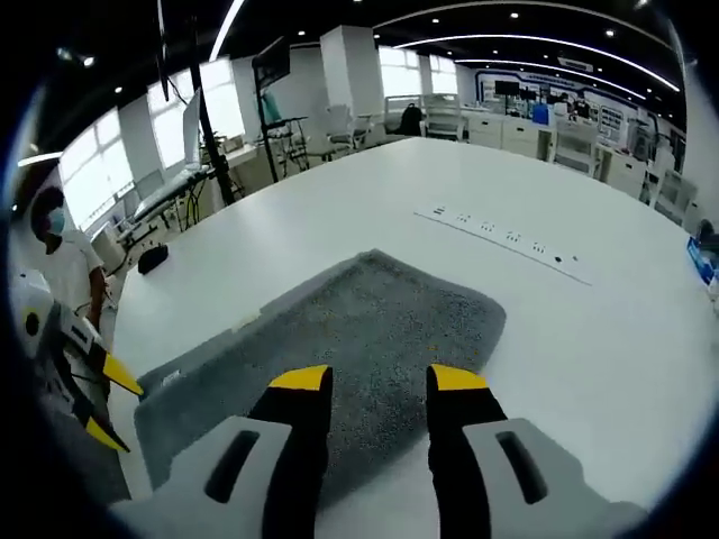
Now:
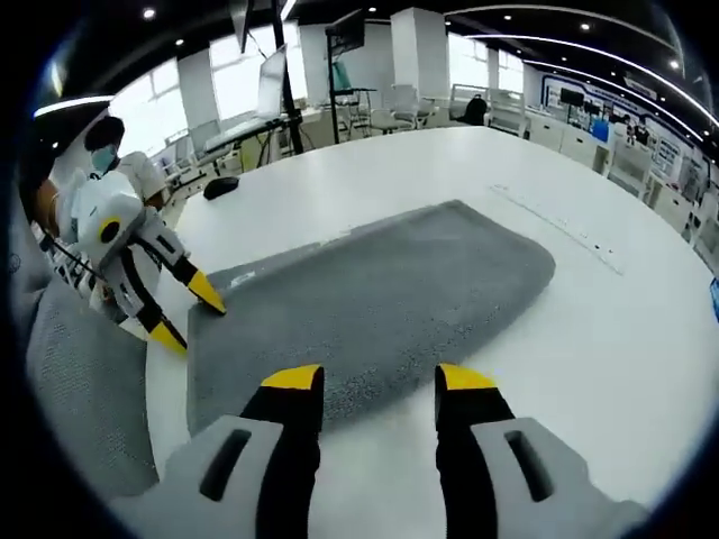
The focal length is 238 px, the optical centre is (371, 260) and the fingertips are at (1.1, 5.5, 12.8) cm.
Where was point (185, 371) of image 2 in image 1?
[145, 471]
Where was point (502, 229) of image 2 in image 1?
[431, 279]
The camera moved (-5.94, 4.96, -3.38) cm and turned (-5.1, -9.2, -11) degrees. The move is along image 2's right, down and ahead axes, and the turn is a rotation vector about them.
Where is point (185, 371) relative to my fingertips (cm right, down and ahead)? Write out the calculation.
Match in image 1: (145, 471)
Lens distortion: too large to triangulate
Estimated depth ≈ 15.8 cm
Right of the camera ≈ -18.0 cm
Down from the camera ≈ 10.7 cm
From the fingertips = (right, down, depth) - fingertips = (-18.0, 10.7, 15.8) - (1.1, 5.5, 12.8) = (-19.1, 5.2, 3.0) cm
Would the fingertips close on that exact spot? no
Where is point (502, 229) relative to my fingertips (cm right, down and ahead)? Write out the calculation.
Match in image 1: (431, 279)
Lens distortion: too large to triangulate
Estimated depth ≈ 25.9 cm
Right of the camera ≈ 16.1 cm
Down from the camera ≈ -3.8 cm
From the fingertips = (right, down, depth) - fingertips = (16.1, -3.8, 25.9) - (1.1, 5.5, 12.8) = (15.0, -9.3, 13.1) cm
Would the fingertips close on that exact spot? no
